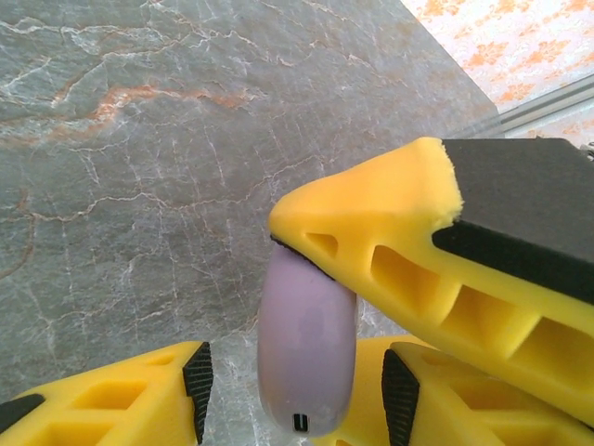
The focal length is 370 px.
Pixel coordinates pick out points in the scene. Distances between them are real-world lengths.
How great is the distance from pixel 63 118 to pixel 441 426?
0.478 feet

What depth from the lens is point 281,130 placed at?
213 mm

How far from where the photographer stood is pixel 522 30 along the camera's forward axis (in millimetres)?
496

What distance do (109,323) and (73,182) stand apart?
50 millimetres

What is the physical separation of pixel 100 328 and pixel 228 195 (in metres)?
0.08

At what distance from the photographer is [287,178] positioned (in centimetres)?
20.6

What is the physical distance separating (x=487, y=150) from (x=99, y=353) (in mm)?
125

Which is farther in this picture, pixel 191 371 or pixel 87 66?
pixel 87 66

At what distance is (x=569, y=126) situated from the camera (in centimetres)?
63.3

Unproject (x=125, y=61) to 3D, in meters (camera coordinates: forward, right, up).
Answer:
(0.153, -0.070, 0.068)

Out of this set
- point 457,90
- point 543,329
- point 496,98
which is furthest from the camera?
point 496,98

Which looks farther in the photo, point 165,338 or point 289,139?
point 289,139

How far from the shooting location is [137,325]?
0.423ft

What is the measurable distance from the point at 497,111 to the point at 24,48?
729 mm

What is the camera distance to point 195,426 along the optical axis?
8.2cm

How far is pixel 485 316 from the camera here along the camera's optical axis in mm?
59

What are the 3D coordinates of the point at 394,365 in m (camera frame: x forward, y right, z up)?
(0.080, 0.022, -0.031)

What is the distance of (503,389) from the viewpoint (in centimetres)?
6.5

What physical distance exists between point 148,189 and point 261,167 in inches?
2.57

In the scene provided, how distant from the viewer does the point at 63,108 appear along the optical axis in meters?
0.13

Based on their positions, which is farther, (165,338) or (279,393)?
(165,338)

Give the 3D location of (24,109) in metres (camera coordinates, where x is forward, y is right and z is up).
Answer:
(0.121, -0.090, 0.038)

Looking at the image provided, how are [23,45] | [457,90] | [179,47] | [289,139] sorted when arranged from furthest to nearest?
[457,90] → [289,139] → [179,47] → [23,45]
